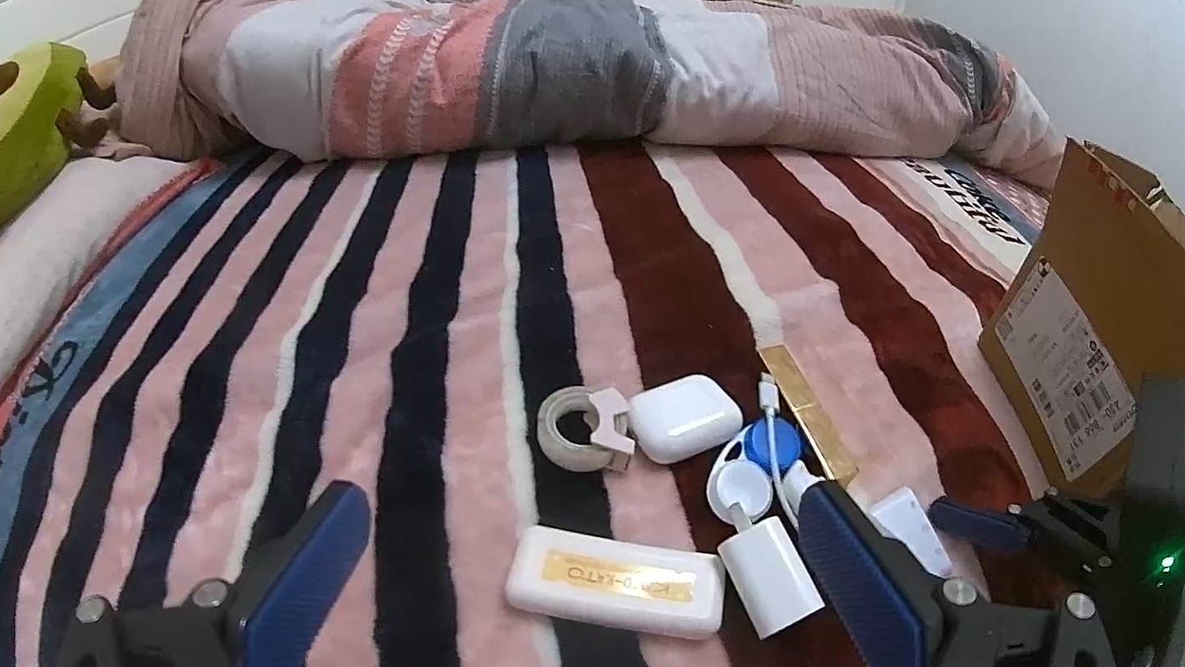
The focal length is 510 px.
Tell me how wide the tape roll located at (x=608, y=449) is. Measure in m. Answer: 0.042 m
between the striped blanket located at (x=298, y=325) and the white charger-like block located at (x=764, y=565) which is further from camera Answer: the striped blanket
